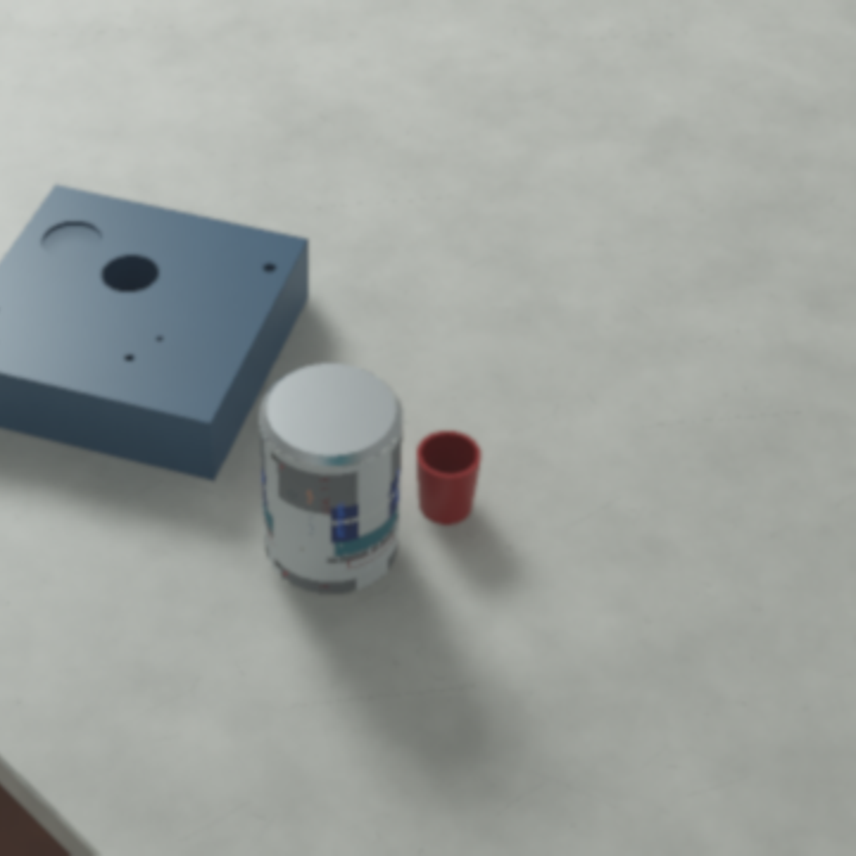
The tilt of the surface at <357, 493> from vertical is 0 degrees.
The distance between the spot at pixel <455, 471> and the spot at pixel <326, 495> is 13.0 centimetres.
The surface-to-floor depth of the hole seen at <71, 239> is 0.4 centimetres.
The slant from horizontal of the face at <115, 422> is 90 degrees.
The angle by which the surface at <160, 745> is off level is 0 degrees.
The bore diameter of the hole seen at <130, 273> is 3.5 centimetres.
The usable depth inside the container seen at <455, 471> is 3.7 centimetres.
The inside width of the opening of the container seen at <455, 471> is 3.1 centimetres.
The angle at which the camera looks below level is 46 degrees.
